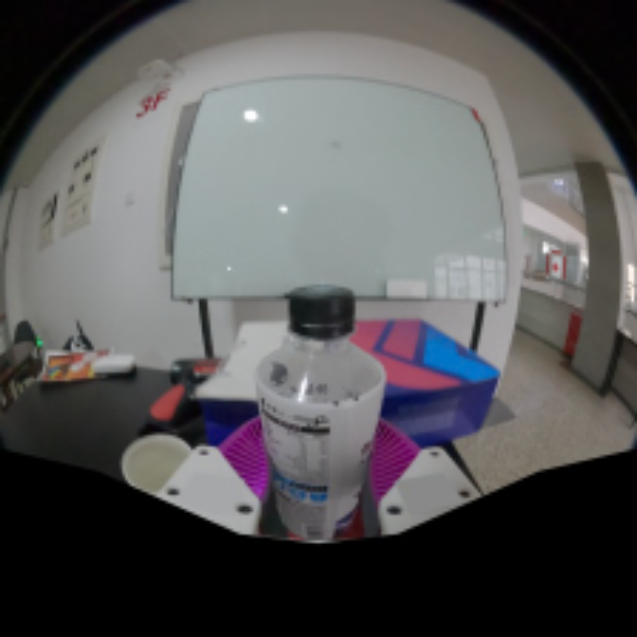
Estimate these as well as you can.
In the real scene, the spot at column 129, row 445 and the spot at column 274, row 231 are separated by 66.9 cm, point to point.
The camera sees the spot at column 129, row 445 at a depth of 25.0 cm.
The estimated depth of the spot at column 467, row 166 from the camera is 67.9 cm.
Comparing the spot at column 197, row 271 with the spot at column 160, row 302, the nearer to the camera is the spot at column 197, row 271.
